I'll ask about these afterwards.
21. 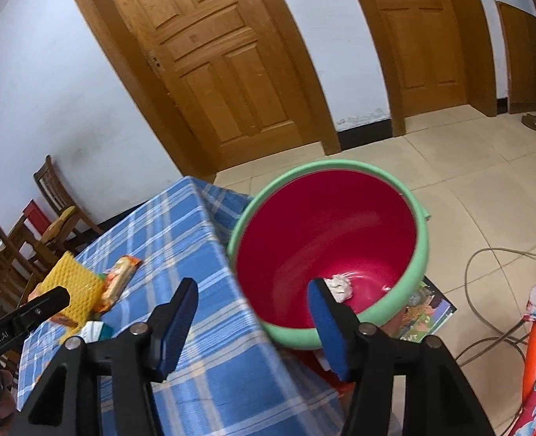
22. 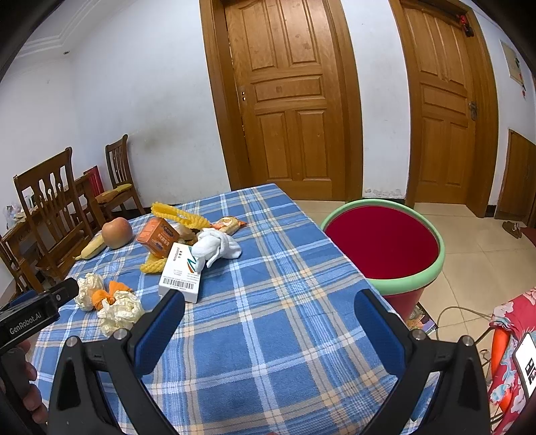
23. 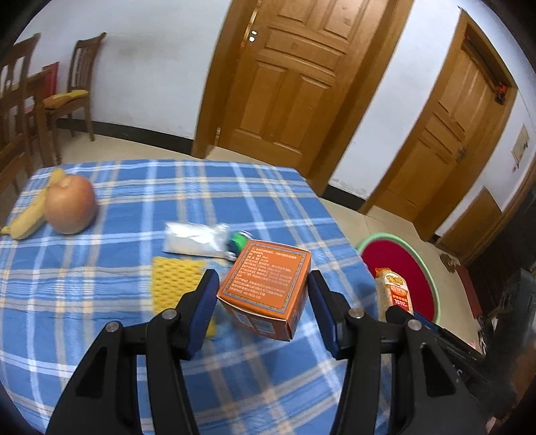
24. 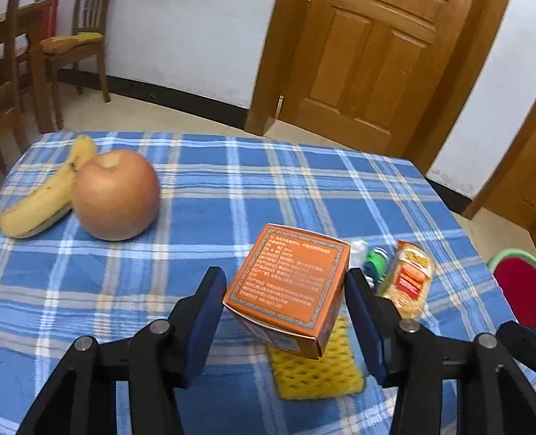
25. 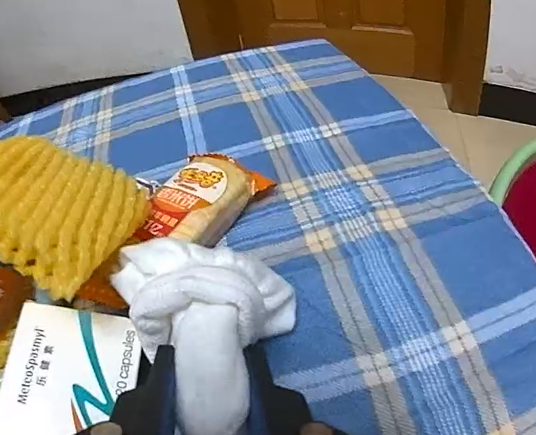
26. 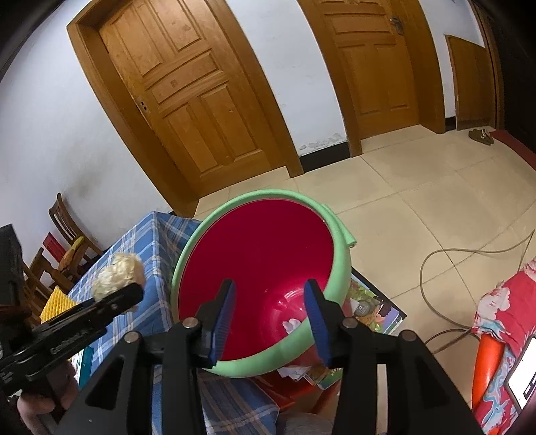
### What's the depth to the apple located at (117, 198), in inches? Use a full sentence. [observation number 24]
The apple located at (117, 198) appears at a camera distance of 6.5 inches.

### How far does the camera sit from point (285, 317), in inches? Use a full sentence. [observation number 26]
The camera sees point (285, 317) at a depth of 16.2 inches.

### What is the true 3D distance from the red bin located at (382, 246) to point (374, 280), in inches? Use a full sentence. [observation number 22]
Between the red bin located at (382, 246) and point (374, 280), the distance is 9.4 inches.

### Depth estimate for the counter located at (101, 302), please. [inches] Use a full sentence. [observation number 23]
The counter located at (101, 302) sits 5.4 inches from the camera.

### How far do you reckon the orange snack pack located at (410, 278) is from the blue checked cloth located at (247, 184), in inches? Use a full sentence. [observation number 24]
The direct distance between the orange snack pack located at (410, 278) and the blue checked cloth located at (247, 184) works out to 7.1 inches.

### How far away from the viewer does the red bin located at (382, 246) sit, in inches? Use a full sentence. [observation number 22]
From the look of it, the red bin located at (382, 246) is 17.2 inches from the camera.

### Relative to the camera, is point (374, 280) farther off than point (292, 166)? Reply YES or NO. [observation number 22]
NO

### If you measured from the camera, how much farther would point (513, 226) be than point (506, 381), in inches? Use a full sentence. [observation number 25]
Along the depth axis, point (513, 226) lies beyond point (506, 381) by 2.1 inches.

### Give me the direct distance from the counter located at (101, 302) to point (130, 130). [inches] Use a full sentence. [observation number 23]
Between the counter located at (101, 302) and point (130, 130), the distance is 63.9 inches.

